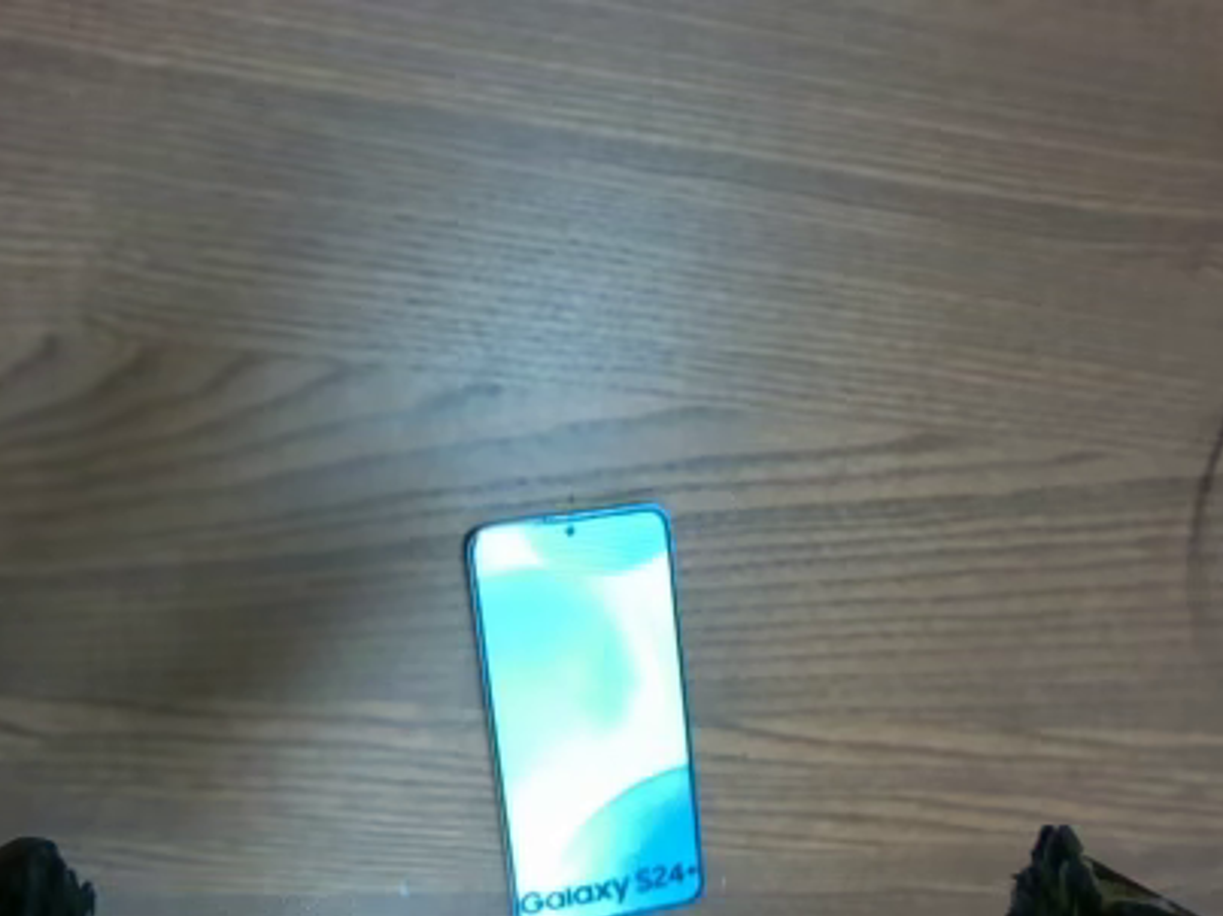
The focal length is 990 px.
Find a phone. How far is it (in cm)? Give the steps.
Location: (572, 574)
Endpoints: (493, 730), (686, 708)
Apparent size = √((686 - 493)² + (730 - 708)²) = 194 px
Physical size ≈ 7.4 cm
Depth = focal length · physical size / apparent size = 990 · 7.4 / 194 = 37.8 cm
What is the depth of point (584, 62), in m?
0.348
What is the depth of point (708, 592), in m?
0.382
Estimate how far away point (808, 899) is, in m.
0.409
